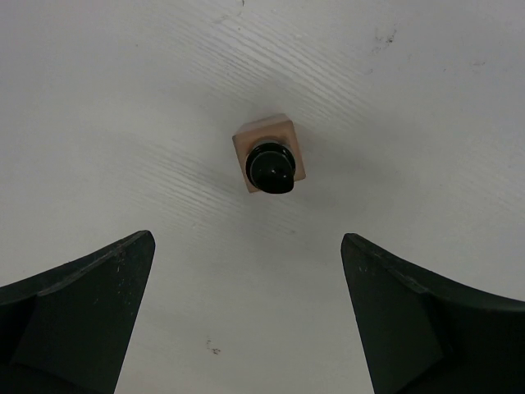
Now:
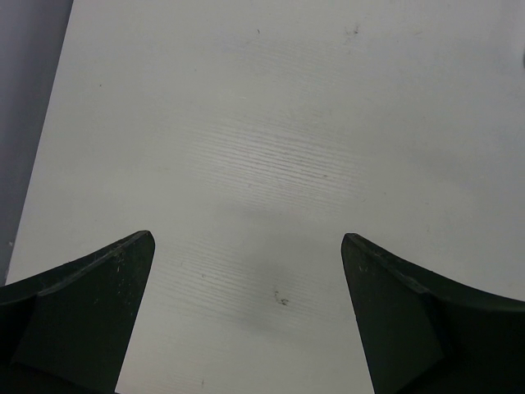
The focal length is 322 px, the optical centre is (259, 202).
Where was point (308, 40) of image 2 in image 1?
[318, 38]
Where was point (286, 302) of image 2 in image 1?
[219, 352]
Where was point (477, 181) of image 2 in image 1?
[472, 274]
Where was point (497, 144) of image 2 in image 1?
[513, 238]
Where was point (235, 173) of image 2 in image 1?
[179, 205]
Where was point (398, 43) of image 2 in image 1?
[444, 75]
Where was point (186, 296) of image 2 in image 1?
hidden
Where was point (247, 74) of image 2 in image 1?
[216, 70]
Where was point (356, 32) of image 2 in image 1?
[391, 42]
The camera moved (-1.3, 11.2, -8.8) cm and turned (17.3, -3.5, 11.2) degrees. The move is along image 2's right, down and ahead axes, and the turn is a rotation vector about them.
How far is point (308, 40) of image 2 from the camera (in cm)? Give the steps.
In image 1: (318, 38)
Lens distortion: small
Without the rotation = (318, 38) rotated by (-17.3, 3.5, -11.2) degrees = (310, 136)
Parallax in y = 136 - 40 = 96 px
Pixels from centre = 136 - 202 = -66 px
Depth = (focal length × move down - pixels from centre × move ahead) / parallax = (322 × 11.2 - (-66) × (-8.8)) / 96 = (3606.4 - 580.8) / 96 = 3025.6 / 96 = 31.5 cm
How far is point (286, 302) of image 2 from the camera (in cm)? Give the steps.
In image 1: (219, 352)
Lens distortion: small
Without the rotation = (219, 352) rotated by (-17.3, 3.5, -11.2) degrees = (280, 498)
Parallax in y = 498 - 302 = 196 px
Pixels from centre = 498 - 202 = 296 px
Depth = (focal length × move down - pixels from centre × move ahead) / parallax = (322 × 11.2 - 296 × (-8.8)) / 196 = (3606.4 - (-2604.8)) / 196 = 6211.2 / 196 = 31.7 cm
